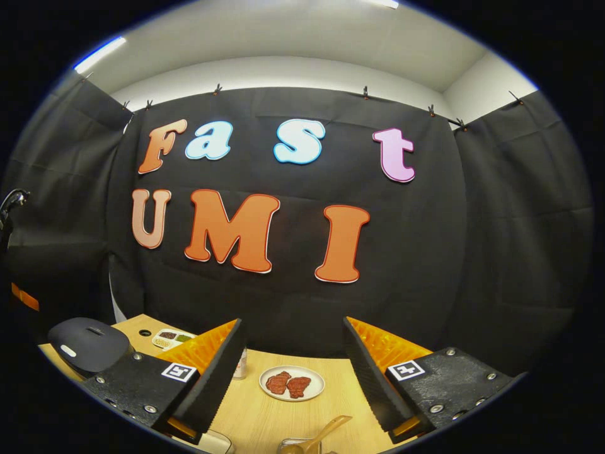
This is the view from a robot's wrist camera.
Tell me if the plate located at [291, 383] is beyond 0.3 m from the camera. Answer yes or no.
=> yes
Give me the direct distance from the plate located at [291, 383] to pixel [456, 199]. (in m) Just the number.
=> 1.012
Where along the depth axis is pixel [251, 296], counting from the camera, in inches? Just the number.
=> 27.1
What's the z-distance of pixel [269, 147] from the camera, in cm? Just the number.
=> 70.6
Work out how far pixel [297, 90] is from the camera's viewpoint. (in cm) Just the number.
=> 72.3
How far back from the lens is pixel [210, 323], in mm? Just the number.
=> 689
